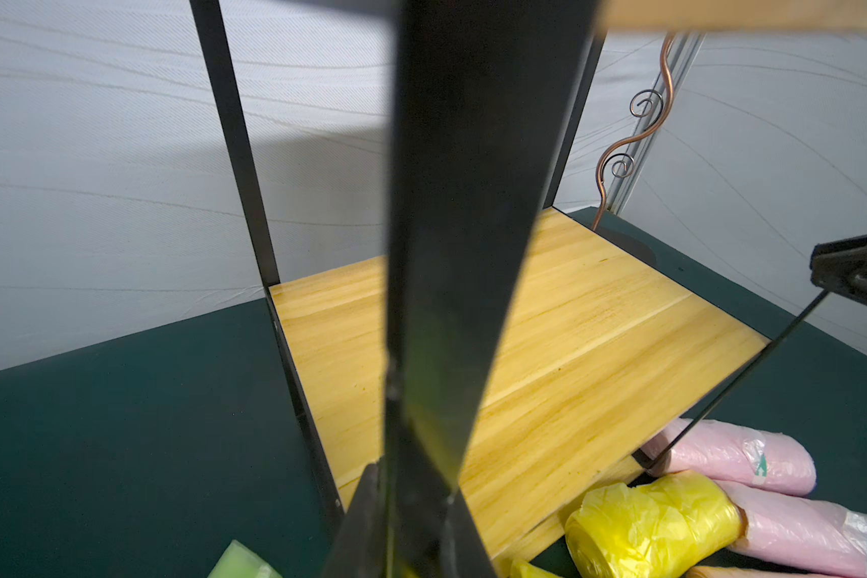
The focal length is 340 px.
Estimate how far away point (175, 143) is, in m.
0.362
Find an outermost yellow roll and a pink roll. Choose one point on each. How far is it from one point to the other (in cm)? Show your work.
Outermost yellow roll: pixel (645, 531), depth ≈ 25.6 cm
Pink roll: pixel (726, 451), depth ≈ 30.6 cm
Offset across the image ≈ 11.3 cm
Depth offset = 30.6 - 25.6 = 5.0 cm
Straight-line distance = sqrt(offset across the image^2 + depth offset^2) = sqrt(11.3^2 + 5.0^2) = 12.4 cm
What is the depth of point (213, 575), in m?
0.230
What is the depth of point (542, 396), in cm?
19.0
